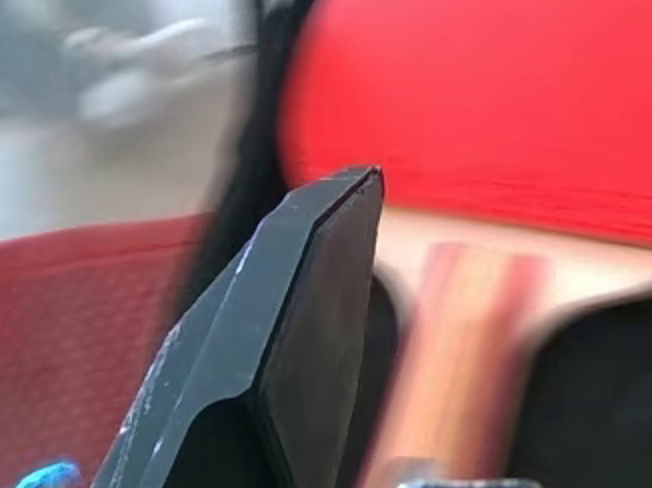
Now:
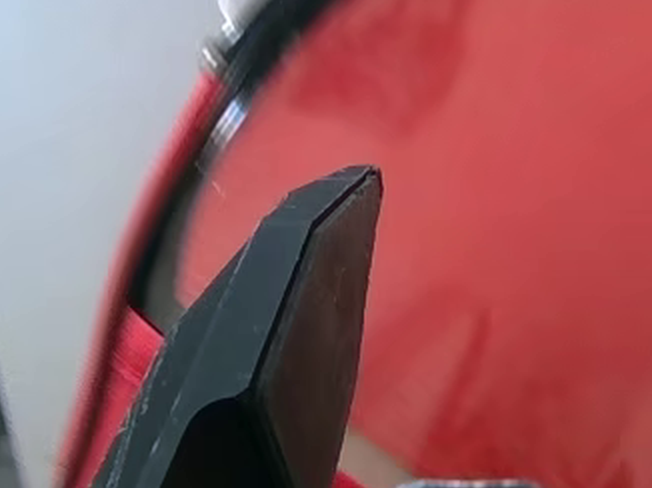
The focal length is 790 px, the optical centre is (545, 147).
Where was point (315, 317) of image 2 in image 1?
on the gripper
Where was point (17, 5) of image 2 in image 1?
out of view
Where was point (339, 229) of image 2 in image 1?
on the gripper
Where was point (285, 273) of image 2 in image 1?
on the gripper
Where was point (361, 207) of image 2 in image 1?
on the gripper
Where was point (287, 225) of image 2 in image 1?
on the gripper
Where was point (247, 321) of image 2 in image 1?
on the gripper
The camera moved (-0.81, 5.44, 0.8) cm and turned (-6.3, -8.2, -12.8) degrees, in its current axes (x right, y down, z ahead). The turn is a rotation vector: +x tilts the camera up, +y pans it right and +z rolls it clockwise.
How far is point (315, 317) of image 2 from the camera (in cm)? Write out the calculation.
Match in image 1: it moves with the camera, so can't triangulate
Estimated depth ≈ 8.9 cm
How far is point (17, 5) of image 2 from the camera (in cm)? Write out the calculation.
Match in image 1: out of view, so can't triangulate
Estimated depth ≈ 23.5 cm
